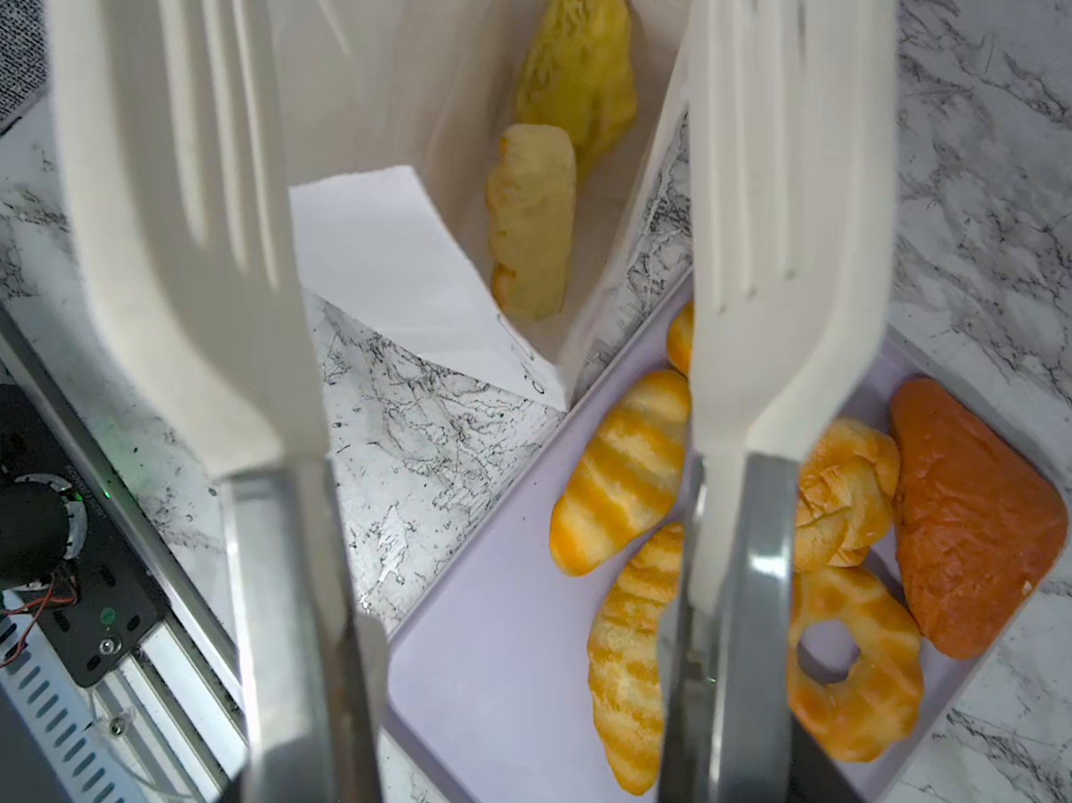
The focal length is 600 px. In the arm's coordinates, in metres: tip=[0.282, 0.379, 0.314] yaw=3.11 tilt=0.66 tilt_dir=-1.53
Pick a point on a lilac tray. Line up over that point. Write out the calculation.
Lilac tray: at (488, 717)
Going straight down, the gripper lands at: (564, 518)
Offset right in the image ≈ -0.049 m
Offset up in the image ≈ -0.115 m
Image right, in the arm's axes = (cos(yaw), sin(yaw)) = (cos(3.11), sin(3.11)) = (-1.000, 0.032)
Image up, in the arm's axes = (-sin(yaw), cos(yaw)) = (-0.032, -1.000)
Move = offset right × image right + offset up × image up = -0.049 × (-1.000, 0.032) + (-0.115) × (-0.032, -1.000) = (0.053, 0.113) m
New position = tip + move = (0.282, 0.379) + (0.053, 0.113) = (0.335, 0.492) m
Distance to move = √(0.053² + 0.113²) = 0.125 m
Lined up already (within 0.02 m)? 0.125 ≥ 0.02, so no
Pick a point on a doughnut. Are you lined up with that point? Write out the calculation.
Doughnut: at (854, 714)
Going straight down, the gripper lands at: (564, 518)
Offset right in the image ≈ 0.162 m
Offset up in the image ≈ -0.101 m
Image right, in the arm's axes = (cos(yaw), sin(yaw)) = (cos(3.11), sin(3.11)) = (-1.000, 0.032)
Image up, in the arm's axes = (-sin(yaw), cos(yaw)) = (-0.032, -1.000)
Move = offset right × image right + offset up × image up = 0.162 × (-1.000, 0.032) + (-0.101) × (-0.032, -1.000) = (-0.159, 0.106) m
New position = tip + move = (0.282, 0.379) + (-0.159, 0.106) = (0.123, 0.485) m
Distance to move = √((-0.159)² + 0.106²) = 0.191 m
Lined up (within 0.02 m)? 0.191 ≥ 0.02, so no
